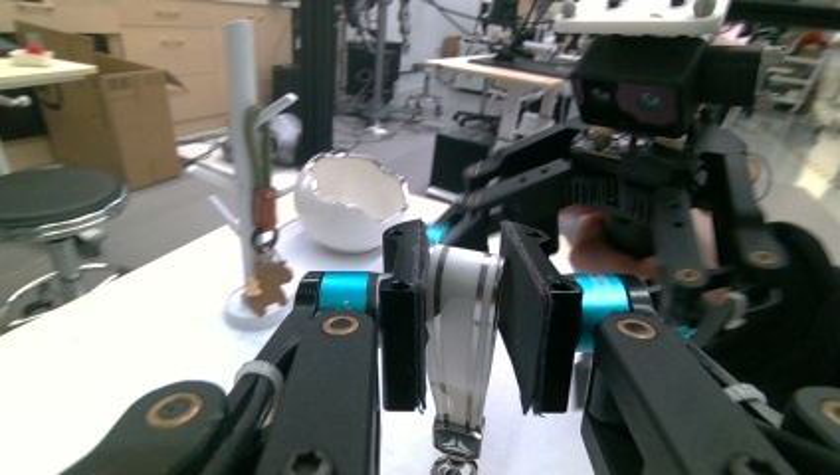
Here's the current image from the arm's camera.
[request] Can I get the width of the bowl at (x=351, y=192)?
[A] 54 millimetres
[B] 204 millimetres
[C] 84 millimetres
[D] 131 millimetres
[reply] D
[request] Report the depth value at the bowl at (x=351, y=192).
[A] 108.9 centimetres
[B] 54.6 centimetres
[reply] B
